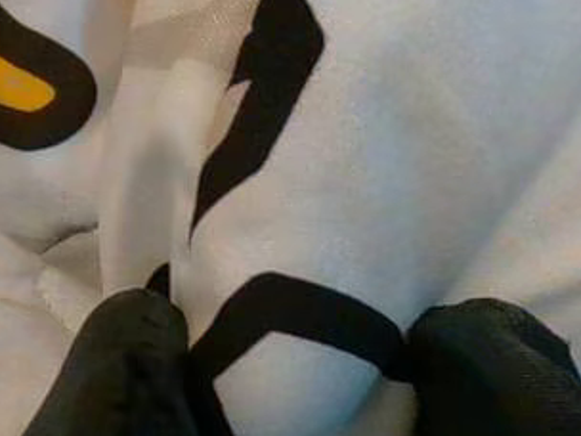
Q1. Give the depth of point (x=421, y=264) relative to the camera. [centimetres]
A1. 8.6 centimetres

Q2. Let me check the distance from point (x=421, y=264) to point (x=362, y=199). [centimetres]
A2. 1.1 centimetres

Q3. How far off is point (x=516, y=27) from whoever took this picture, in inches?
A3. 3.6 inches

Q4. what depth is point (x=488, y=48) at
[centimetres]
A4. 8.9 centimetres

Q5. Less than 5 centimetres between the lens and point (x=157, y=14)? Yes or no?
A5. no

